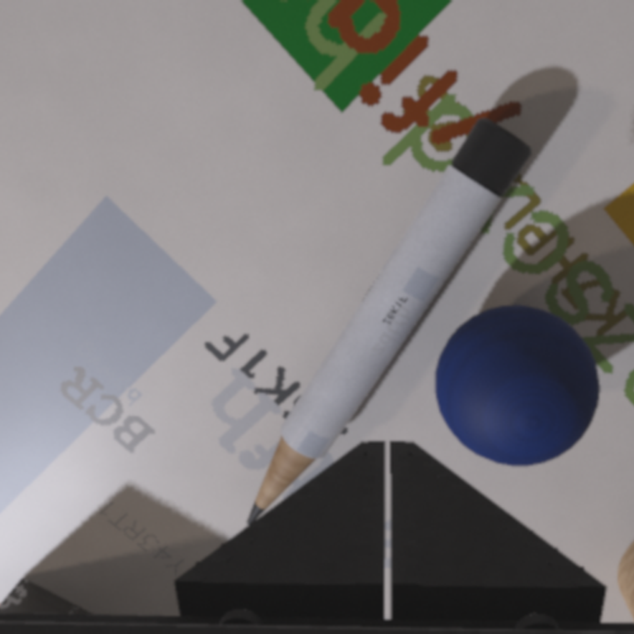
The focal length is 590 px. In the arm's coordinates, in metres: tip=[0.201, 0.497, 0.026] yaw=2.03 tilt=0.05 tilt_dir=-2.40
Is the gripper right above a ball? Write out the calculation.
Ball: at (517, 385)
Going straight down, the gripper lands at: (390, 356)
Gap right in the image ≈ 0.030 m
Gap up in the image ≈ 0.004 m
Image right, in the arm's axes = (cos(yaw), sin(yaw)) = (cos(2.03), sin(2.03)) = (-0.443, 0.896)
Image up, in the arm's axes = (-sin(yaw), cos(yaw)) = (-0.896, -0.443)
Move = gap right × image right + gap up × image up = 0.030 × (-0.443, 0.896) + 0.004 × (-0.896, -0.443) = (-0.017, 0.025) m
Target = tip + move = (0.201, 0.497) + (-0.017, 0.025) = (0.184, 0.522) m
Distance to move = √((-0.017)² + 0.025²) = 0.030 m
Lined up (within 0.02 m)? 0.030 ≥ 0.02, so no
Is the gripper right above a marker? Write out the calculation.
Marker: at (395, 301)
Going straight down, the gripper lands at: (390, 356)
Gap right in the image ≈ 0.001 m
Gap up in the image ≈ 0.017 m
Image right, in the arm's axes = (cos(yaw), sin(yaw)) = (cos(2.03), sin(2.03)) = (-0.443, 0.896)
Image up, in the arm's axes = (-sin(yaw), cos(yaw)) = (-0.896, -0.443)
Move = gap right × image right + gap up × image up = 0.001 × (-0.443, 0.896) + 0.017 × (-0.896, -0.443) = (-0.016, -0.007) m
Target = tip + move = (0.201, 0.497) + (-0.016, -0.007) = (0.185, 0.490) m
Distance to move = √((-0.016)² + (-0.007)²) = 0.017 m
Lined up (within 0.02 m)? 0.017 < 0.02, so yes
